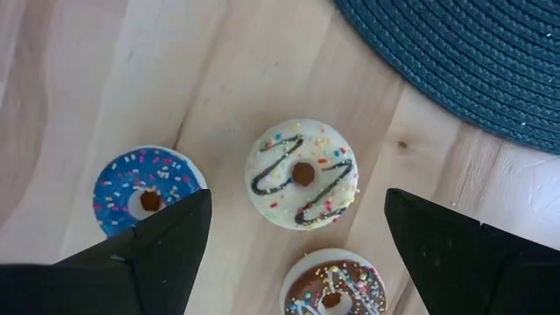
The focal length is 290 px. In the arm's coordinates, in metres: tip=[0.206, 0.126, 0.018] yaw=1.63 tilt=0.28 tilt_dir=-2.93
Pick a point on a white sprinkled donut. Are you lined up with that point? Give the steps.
White sprinkled donut: at (302, 169)
Where the gripper would land: (305, 199)
Error right in the picture ≈ -0.001 m
Error up in the picture ≈ 0.012 m
Picture right, in the arm's axes = (cos(yaw), sin(yaw)) = (cos(1.63), sin(1.63)) = (-0.059, 0.998)
Picture up, in the arm's axes = (-sin(yaw), cos(yaw)) = (-0.998, -0.059)
Move = error right × picture right + error up × picture up = -0.001 × (-0.059, 0.998) + 0.012 × (-0.998, -0.059) = (-0.012, -0.002) m
New position = tip + move = (0.206, 0.126) + (-0.012, -0.002) = (0.194, 0.124) m
Length of the move = √((-0.012)² + (-0.002)²) = 0.012 m
Lined up (within 0.02 m)? 0.012 < 0.02, so yes
